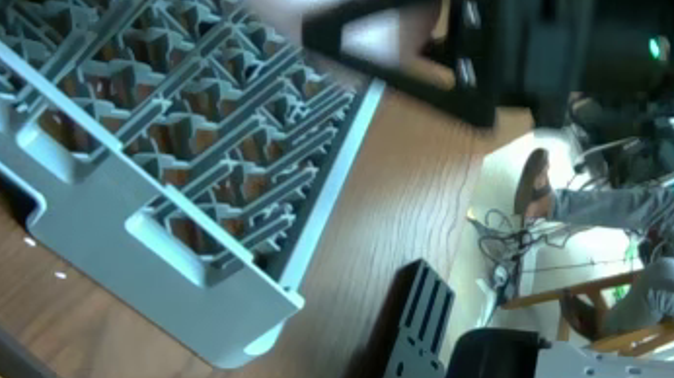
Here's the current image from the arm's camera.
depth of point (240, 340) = 42.9 centimetres
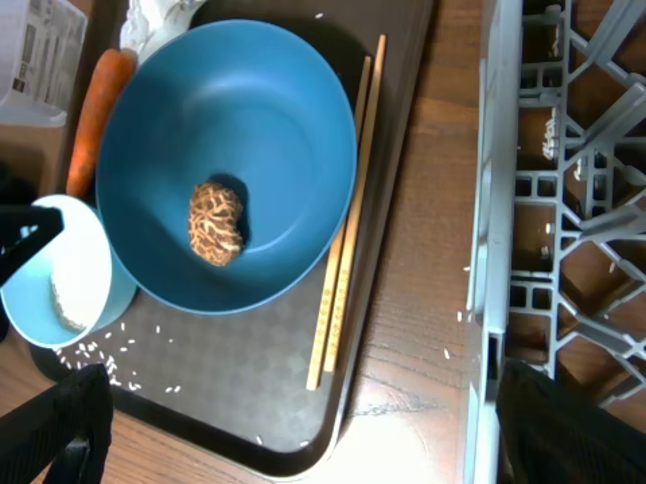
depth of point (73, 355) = 37.9 centimetres
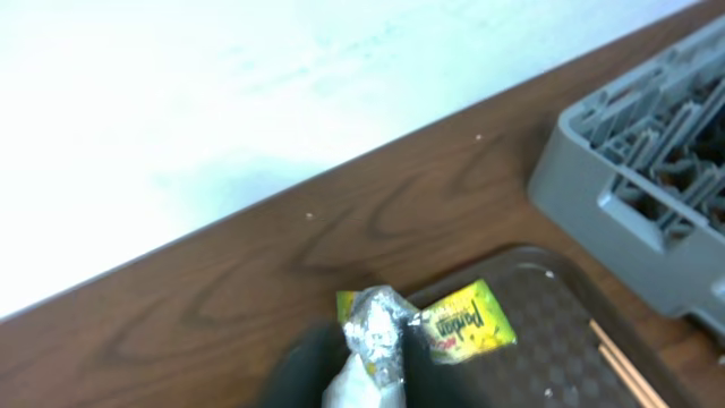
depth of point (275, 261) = 38.9 centimetres
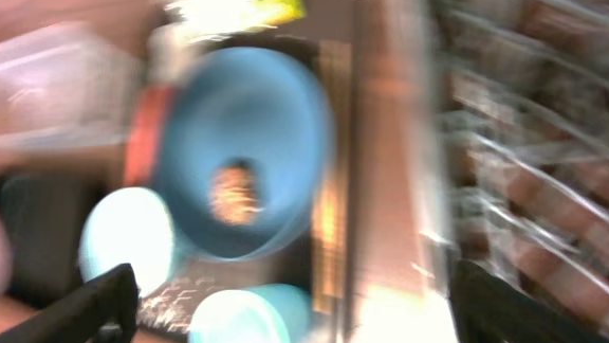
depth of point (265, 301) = 25.7 centimetres
